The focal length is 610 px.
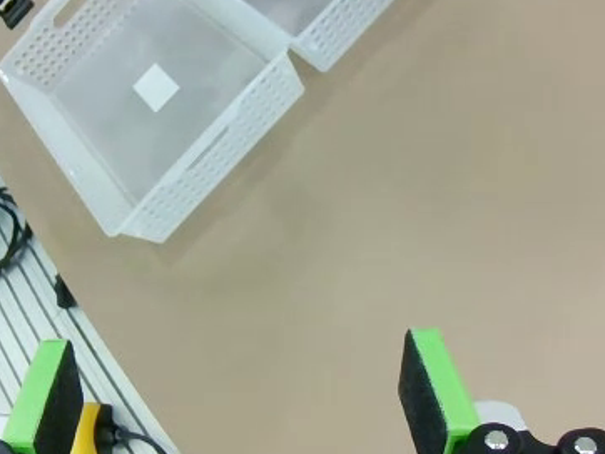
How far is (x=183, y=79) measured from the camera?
0.59 meters

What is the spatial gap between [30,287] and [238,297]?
40.6 cm

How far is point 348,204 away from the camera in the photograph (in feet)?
1.61

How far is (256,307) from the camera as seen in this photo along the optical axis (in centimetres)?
49.4

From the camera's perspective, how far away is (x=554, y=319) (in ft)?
1.35

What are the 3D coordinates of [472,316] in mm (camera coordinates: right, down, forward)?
(124, 66, 432)

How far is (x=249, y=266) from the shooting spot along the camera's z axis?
505 mm

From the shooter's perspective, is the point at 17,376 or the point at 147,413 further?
the point at 17,376

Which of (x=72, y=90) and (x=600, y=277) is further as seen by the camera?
(x=72, y=90)

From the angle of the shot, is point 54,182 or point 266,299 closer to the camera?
point 266,299

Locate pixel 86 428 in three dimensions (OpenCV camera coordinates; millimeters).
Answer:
(-233, 227, 621)

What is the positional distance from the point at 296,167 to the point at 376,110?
83 millimetres

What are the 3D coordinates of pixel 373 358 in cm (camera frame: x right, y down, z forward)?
(5.4, 9.8, 45.0)

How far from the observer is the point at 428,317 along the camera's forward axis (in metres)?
0.44

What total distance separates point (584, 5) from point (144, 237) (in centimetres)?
43.0

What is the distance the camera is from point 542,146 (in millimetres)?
446

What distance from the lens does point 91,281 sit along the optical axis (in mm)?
560

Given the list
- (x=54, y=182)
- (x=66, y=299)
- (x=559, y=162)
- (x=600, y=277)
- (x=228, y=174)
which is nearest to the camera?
(x=600, y=277)

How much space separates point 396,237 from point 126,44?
37.4cm

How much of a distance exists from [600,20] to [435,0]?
0.15m

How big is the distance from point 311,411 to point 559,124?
0.955ft

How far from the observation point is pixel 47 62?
62.5 cm

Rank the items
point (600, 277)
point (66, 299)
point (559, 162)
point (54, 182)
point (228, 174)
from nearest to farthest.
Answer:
1. point (600, 277)
2. point (559, 162)
3. point (228, 174)
4. point (54, 182)
5. point (66, 299)
